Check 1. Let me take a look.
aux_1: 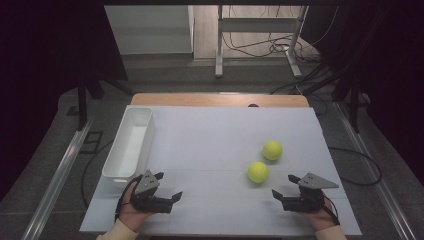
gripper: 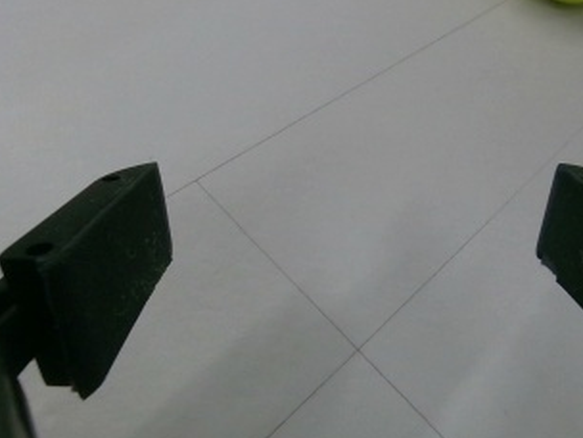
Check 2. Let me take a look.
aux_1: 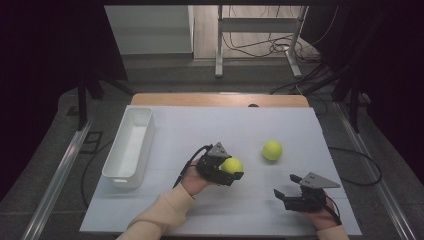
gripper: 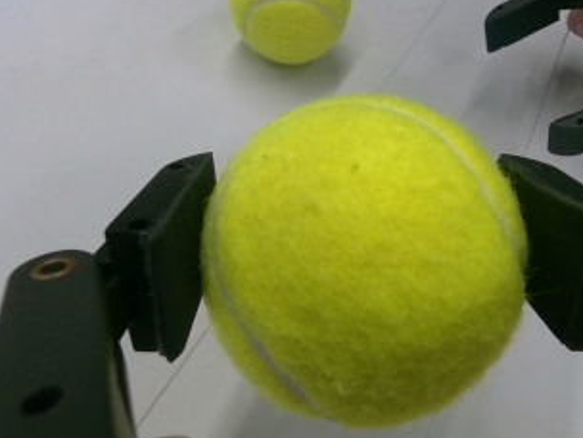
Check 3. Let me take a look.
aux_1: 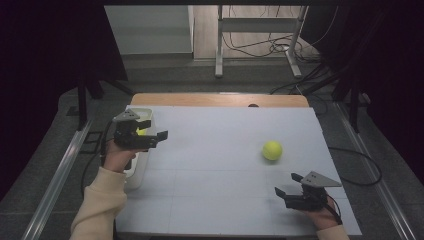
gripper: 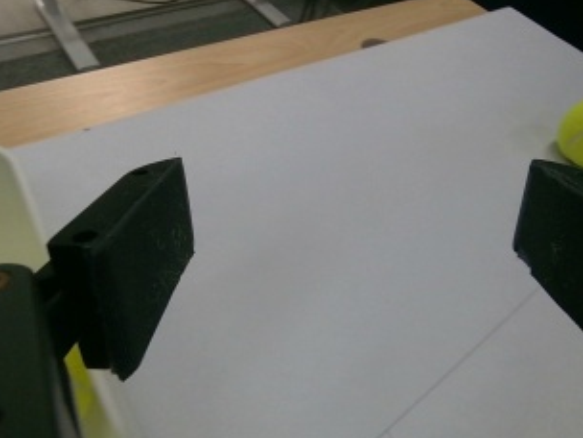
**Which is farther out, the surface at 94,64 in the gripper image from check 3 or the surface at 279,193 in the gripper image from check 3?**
The surface at 94,64 in the gripper image from check 3.

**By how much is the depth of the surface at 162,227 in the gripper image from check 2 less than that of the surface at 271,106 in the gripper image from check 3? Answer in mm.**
305 mm.

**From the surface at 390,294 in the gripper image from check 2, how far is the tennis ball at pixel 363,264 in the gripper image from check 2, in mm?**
7 mm.

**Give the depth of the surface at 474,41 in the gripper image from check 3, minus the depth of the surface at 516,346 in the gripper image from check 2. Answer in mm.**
343 mm.

